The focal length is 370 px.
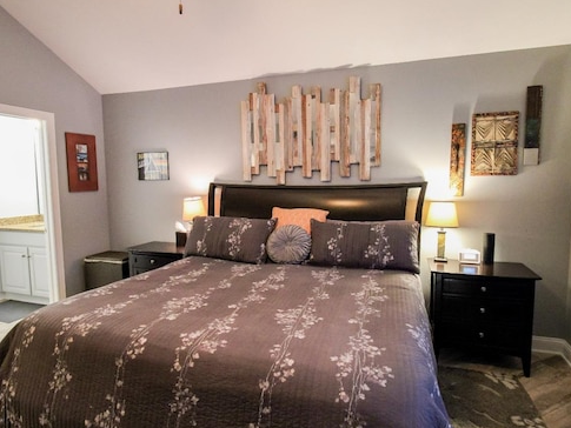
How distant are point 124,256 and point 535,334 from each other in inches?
151

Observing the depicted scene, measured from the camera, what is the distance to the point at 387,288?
209cm

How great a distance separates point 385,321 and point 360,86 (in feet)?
7.42

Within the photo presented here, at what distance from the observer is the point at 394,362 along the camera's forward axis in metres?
1.24

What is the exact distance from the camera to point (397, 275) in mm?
2396

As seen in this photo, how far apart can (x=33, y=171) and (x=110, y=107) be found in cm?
133

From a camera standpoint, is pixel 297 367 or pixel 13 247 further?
pixel 13 247

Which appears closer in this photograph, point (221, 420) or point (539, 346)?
point (221, 420)

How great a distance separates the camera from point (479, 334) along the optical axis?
2641 mm

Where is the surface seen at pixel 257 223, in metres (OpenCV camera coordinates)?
(-0.23, 0.08, 2.96)

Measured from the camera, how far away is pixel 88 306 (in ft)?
5.70

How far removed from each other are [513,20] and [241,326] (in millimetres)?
2801

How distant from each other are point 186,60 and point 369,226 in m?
2.25

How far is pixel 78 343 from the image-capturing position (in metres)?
1.46

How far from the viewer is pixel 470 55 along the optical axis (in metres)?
2.95

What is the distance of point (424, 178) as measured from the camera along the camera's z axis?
10.3 ft

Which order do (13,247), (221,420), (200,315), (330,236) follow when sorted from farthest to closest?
1. (13,247)
2. (330,236)
3. (200,315)
4. (221,420)

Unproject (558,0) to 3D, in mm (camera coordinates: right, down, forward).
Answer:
(1784, -1397, 2503)

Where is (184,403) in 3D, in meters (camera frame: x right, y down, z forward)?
(-0.35, 0.66, 1.26)

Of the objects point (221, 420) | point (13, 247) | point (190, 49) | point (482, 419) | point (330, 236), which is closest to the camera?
point (221, 420)

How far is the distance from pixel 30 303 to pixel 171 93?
114 inches

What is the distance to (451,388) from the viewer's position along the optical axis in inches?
93.9

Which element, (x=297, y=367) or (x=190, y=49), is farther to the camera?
(x=190, y=49)
